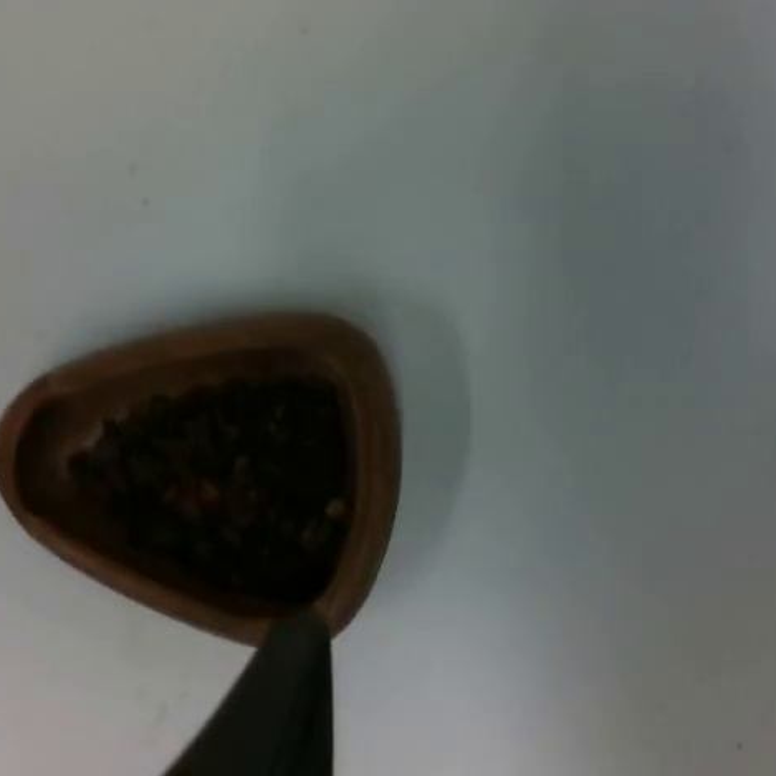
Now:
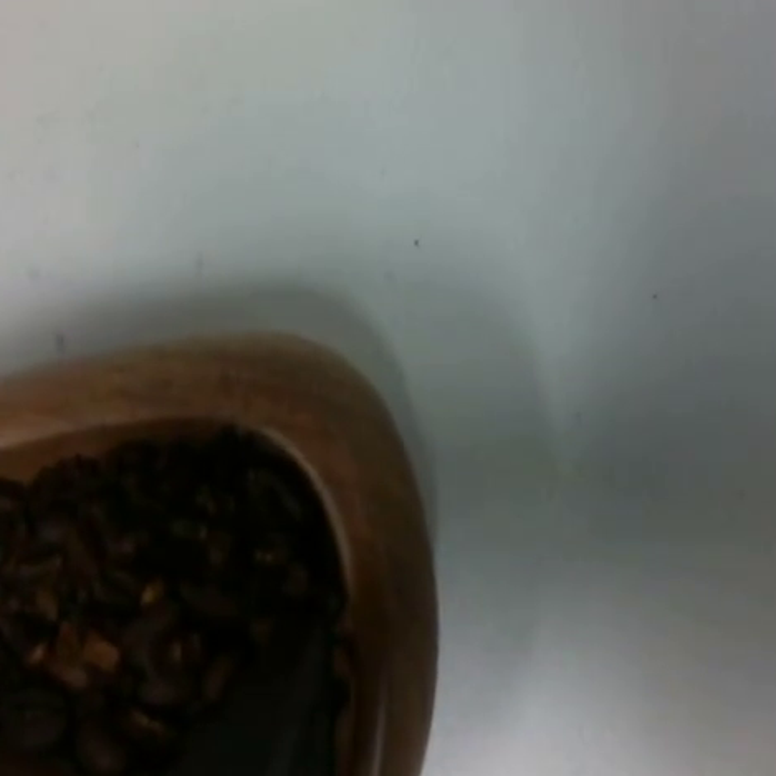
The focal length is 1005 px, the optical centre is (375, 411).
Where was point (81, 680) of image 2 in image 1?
[194, 511]
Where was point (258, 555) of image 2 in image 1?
[305, 441]
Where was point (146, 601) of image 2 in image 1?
[238, 465]
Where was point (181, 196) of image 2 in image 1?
[276, 248]
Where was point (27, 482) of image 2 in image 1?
[174, 397]
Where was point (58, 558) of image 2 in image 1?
[190, 438]
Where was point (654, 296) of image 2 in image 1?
[530, 318]
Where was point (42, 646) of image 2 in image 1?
[173, 488]
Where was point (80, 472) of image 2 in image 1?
[208, 390]
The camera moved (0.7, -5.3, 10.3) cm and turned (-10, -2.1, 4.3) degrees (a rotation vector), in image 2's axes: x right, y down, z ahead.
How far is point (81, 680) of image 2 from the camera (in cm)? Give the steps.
Same point in image 1: (194, 511)
Lens distortion: small
With the camera's turn undone = (194, 511) rotated by (10, 2.1, -4.3) degrees = (234, 347)
Disparity in y = 347 - 680 = -333 px
Pixels from centre = 347 - 411 = -64 px
Depth = (focal length * move down - pixels from centre * move ahead) / disparity = (1005 * (-5.3) - (-64) * 10.3) / (-333) = (-5326.5 - (-659.2)) / (-333) = -4667.3 / (-333) = 14.0 cm
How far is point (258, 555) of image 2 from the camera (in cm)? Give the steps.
Same point in image 1: (305, 441)
Lens distortion: small
With the camera's turn undone = (305, 441) rotated by (10, 2.1, -4.3) degrees = (337, 269)
Disparity in y = 269 - 555 = -286 px
Pixels from centre = 269 - 411 = -142 px
Depth = (focal length * move down - pixels from centre * move ahead) / disparity = (1005 * (-5.3) - (-142) * 10.3) / (-286) = (-5326.5 - (-1462.6)) / (-286) = -3863.9 / (-286) = 13.5 cm
